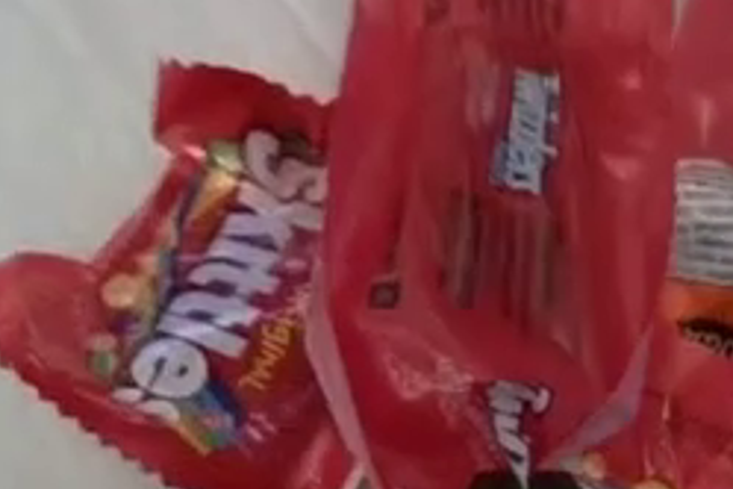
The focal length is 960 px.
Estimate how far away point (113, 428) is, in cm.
15.1
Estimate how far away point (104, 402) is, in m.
0.148
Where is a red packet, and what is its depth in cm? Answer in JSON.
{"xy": [496, 222], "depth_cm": 11.0}
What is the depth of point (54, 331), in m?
0.147
